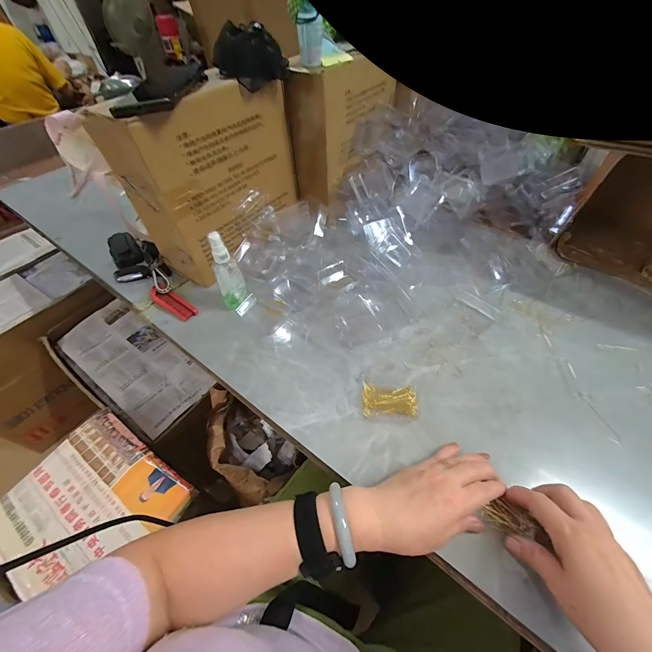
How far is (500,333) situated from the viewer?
46.3 cm

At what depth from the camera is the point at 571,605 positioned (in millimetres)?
222

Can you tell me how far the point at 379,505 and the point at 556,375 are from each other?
319mm

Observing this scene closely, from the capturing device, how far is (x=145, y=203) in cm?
48.4

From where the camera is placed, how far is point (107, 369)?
0.881 m

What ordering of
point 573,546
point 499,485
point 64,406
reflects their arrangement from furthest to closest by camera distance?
1. point 64,406
2. point 499,485
3. point 573,546

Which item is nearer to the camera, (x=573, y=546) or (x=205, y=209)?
(x=573, y=546)

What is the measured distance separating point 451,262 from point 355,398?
35.1 centimetres

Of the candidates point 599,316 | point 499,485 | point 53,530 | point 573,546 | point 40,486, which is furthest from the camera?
point 40,486

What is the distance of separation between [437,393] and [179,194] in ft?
1.557

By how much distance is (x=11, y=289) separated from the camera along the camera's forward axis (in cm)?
103.9

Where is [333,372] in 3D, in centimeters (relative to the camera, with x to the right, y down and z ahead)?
(1.0, 6.7, 42.7)

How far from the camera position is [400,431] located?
0.369m

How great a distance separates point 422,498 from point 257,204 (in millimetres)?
547

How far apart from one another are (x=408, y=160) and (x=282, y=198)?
290 mm

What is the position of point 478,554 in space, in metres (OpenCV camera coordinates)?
(0.151, 0.226, 0.292)

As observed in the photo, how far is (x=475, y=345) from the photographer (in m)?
0.452

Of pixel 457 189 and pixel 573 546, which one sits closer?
pixel 573 546

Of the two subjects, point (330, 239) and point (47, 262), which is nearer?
point (330, 239)

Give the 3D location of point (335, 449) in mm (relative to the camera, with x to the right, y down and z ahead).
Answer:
(12, 151, 363)

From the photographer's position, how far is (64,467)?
2.077 feet

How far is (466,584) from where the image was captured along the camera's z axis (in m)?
0.283

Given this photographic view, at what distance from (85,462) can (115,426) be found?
8.4 cm
